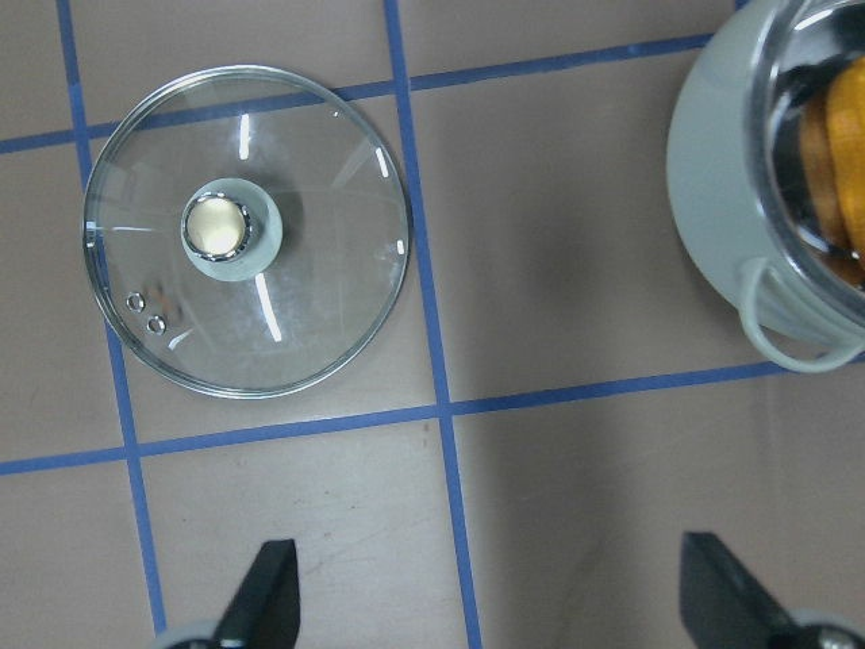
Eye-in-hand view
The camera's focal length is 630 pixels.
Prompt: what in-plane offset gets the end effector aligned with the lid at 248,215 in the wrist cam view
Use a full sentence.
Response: Aligning the claw with the lid at 248,215 in the tool frame takes 13.4 cm left and 10.3 cm up.

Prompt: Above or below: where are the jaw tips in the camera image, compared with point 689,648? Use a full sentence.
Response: In the camera image, the jaw tips are above point 689,648.

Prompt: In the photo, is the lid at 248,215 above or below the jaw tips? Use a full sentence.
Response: In the photo, the lid at 248,215 is above the jaw tips.

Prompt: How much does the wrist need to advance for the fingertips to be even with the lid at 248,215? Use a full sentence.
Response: Projected onto the approach axis, the distance from the fingertips to the lid at 248,215 comes to 25.5 cm.

